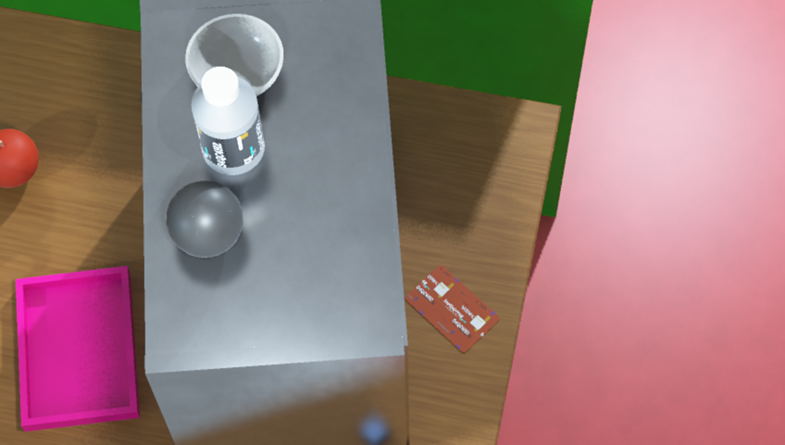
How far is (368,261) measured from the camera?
1516mm

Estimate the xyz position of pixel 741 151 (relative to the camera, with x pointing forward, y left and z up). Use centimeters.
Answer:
(285.5, -56.8, 11.5)

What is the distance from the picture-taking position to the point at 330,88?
5.207ft

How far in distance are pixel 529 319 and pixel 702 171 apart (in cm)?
38.2

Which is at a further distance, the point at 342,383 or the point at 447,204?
the point at 447,204

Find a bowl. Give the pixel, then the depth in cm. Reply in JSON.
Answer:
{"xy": [236, 50], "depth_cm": 160.0}

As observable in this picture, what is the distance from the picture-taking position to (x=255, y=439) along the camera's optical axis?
1664 millimetres

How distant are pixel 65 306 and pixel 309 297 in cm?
40.2

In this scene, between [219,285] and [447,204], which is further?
[447,204]

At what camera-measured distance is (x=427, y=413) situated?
1.755 metres

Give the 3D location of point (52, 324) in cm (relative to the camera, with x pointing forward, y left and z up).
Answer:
(179.7, 34.8, -10.4)

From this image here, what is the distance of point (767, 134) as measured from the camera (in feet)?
9.405

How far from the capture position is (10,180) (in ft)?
5.998

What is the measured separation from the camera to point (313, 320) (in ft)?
4.904

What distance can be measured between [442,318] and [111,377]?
34.1 centimetres

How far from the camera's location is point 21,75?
1921mm

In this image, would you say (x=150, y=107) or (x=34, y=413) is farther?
(x=34, y=413)

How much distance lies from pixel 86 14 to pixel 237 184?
3.462 feet

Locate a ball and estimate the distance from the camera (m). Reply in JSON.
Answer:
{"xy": [205, 219], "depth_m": 1.466}
